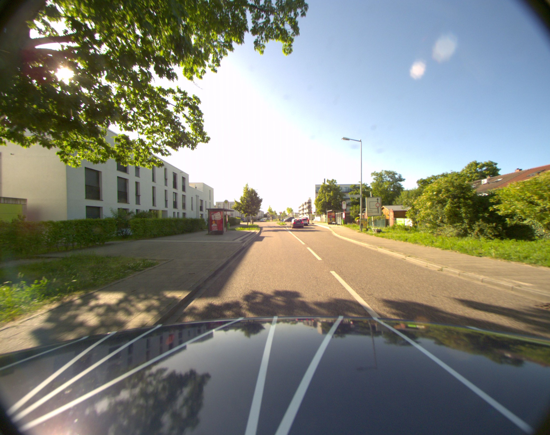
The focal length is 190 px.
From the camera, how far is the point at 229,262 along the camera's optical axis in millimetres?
7283

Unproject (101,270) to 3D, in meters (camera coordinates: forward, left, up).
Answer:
(5.71, 5.17, -1.49)

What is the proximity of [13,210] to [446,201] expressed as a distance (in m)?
24.8

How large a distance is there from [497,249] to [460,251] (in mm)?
1590

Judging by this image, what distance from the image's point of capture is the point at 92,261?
646 centimetres

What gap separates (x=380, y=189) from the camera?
49111 millimetres

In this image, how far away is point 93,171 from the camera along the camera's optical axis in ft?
49.0

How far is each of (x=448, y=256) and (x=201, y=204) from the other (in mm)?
39080

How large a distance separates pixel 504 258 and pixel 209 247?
1175 cm

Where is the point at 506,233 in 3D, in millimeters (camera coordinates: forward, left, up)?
(9467, -11309, -662)

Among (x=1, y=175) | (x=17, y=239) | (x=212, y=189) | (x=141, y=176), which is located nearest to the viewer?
(x=17, y=239)

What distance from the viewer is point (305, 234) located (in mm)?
19098

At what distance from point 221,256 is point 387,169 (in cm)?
5389

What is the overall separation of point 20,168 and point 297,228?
85.6 feet

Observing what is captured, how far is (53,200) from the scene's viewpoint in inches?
502

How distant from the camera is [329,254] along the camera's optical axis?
28.1 feet

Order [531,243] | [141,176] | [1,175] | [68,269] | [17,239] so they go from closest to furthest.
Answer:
[68,269] < [17,239] < [531,243] < [1,175] < [141,176]

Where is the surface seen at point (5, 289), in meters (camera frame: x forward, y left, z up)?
(3.99, 5.58, -1.44)

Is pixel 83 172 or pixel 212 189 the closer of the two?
pixel 83 172

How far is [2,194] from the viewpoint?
1258 centimetres

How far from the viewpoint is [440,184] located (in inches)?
467

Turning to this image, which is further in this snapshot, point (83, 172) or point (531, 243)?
point (83, 172)

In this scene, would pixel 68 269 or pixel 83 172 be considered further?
pixel 83 172
